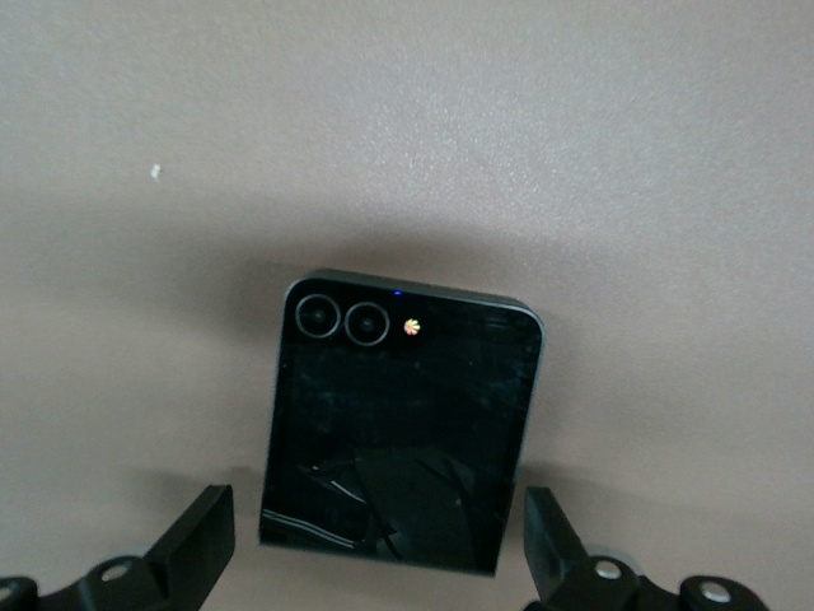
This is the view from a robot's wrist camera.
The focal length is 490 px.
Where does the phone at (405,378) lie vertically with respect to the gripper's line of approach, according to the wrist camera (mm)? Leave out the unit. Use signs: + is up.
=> 46
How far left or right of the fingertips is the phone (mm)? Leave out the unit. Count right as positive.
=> 9
